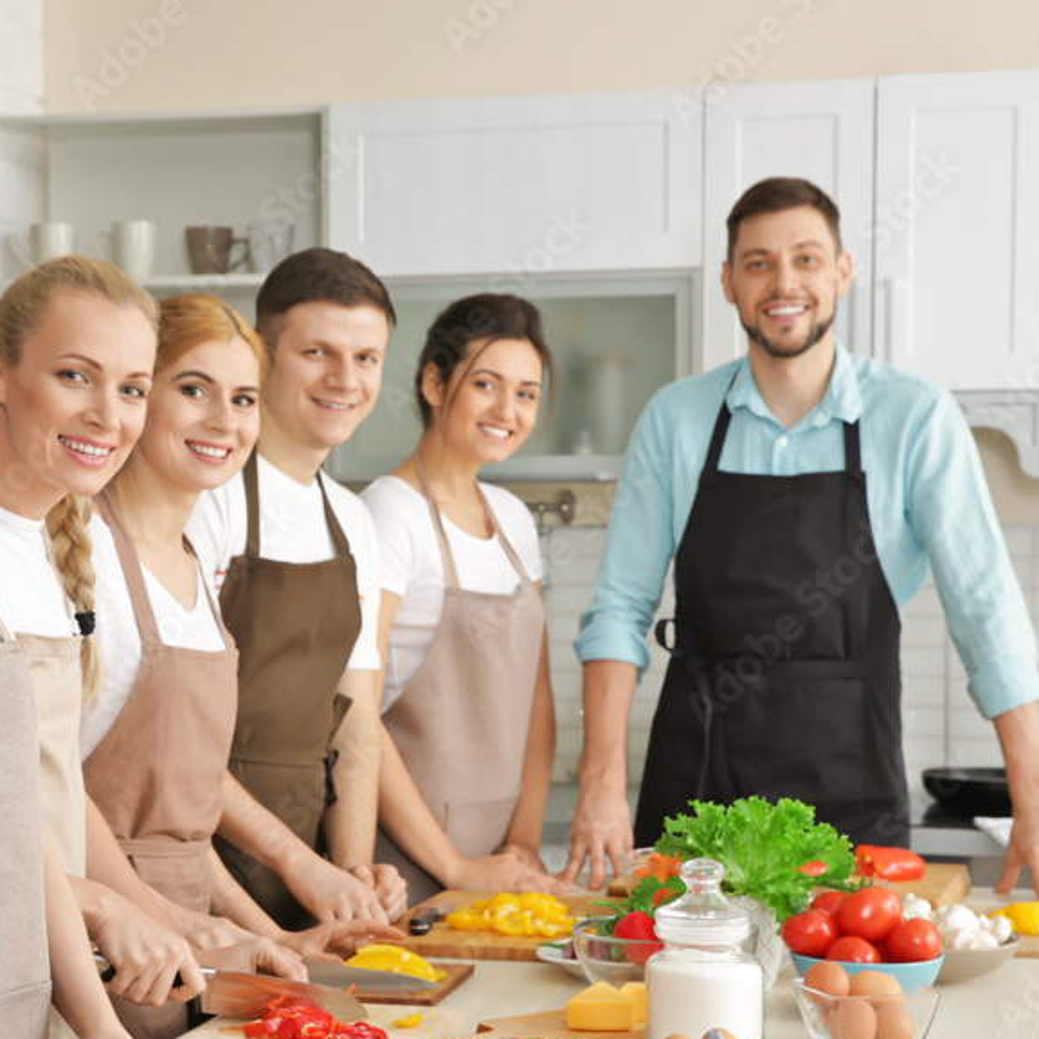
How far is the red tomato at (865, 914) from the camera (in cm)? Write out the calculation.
Edge pixels: (836, 914), (901, 914)
True span: about 6.7 cm
Span in pixels = 901 - 836 = 65 px
Focal length: about 1680 px
Depth = focal length * true span / span in pixels = 1680 * 6.7 / 65 = 173.2 cm
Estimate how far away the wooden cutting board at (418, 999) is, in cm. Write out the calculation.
Edge pixels: (367, 1003), (471, 963)
True span: about 11.6 cm
Span in pixels = sqrt((471 - 367)^2 + (1003 - 963)^2) = 111 px
Depth = focal length * true span / span in pixels = 1680 * 11.6 / 111 = 175.6 cm
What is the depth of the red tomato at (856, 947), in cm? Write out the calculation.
Edge pixels: (824, 953), (880, 957)
True span: about 5.7 cm
Span in pixels = sqrt((880 - 824)^2 + (957 - 953)^2) = 56 px
Depth = focal length * true span / span in pixels = 1680 * 5.7 / 56 = 171.0 cm
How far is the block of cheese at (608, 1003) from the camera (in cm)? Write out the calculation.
Edge pixels: (566, 1015), (642, 1015)
True span: about 7.4 cm
Span in pixels = 642 - 566 = 76 px
Depth = focal length * true span / span in pixels = 1680 * 7.4 / 76 = 163.6 cm
